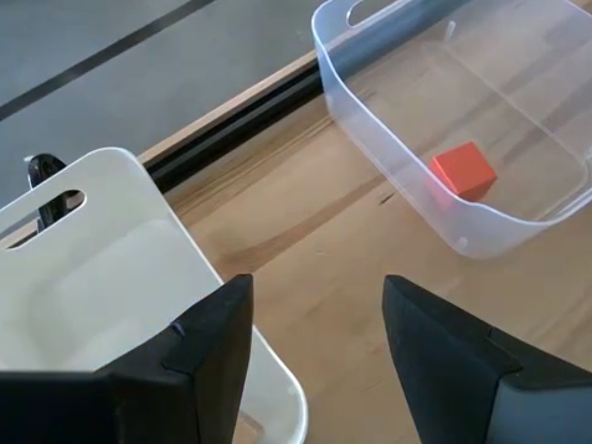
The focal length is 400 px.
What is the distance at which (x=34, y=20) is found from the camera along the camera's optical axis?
1.671m

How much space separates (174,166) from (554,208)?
0.275m

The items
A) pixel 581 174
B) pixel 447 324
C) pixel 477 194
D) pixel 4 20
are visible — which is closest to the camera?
pixel 447 324

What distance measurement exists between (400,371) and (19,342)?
270 millimetres

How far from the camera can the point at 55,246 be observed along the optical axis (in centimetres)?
26.1

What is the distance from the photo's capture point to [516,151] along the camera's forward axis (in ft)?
0.992

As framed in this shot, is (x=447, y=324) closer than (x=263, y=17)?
Yes

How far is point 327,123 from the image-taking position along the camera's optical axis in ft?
1.076

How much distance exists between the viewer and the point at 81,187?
241 mm

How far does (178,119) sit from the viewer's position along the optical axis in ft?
4.680

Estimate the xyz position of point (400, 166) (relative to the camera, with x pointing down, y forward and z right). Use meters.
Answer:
(-0.037, 0.270, 0.069)

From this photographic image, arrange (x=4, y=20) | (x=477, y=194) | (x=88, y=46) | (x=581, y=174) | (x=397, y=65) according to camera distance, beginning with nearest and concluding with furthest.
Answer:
(x=477, y=194)
(x=581, y=174)
(x=397, y=65)
(x=88, y=46)
(x=4, y=20)

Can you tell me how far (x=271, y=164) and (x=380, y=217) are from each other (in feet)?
0.308

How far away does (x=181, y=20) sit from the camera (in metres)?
1.639

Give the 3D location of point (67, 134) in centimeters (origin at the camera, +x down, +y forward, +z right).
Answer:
(-31.7, 143.5, -82.8)

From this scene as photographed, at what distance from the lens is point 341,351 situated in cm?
25.3

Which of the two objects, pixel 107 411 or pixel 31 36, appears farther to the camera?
pixel 31 36

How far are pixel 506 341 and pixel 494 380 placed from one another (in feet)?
0.039

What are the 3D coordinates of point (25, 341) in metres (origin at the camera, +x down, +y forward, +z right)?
(0.081, 0.263, -0.182)

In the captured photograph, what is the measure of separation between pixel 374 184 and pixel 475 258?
0.087 metres

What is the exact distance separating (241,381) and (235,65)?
1572 millimetres

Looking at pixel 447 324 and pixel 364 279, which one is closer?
pixel 447 324

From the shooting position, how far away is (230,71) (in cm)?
150.1
